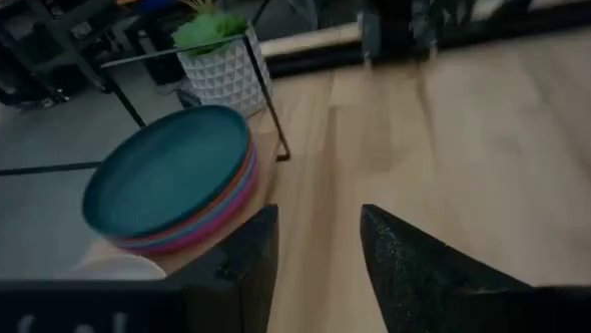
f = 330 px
[request] From the camera, how far is the spot at (x=304, y=272), in m?
[reply] 0.32 m
[request] what is distance of the spot at (x=367, y=71) to the camera
(in m)
[reply] 0.55 m
[request] The spot at (x=51, y=69) or the spot at (x=534, y=222): which one is farther away from the camera?
[reply] The spot at (x=51, y=69)
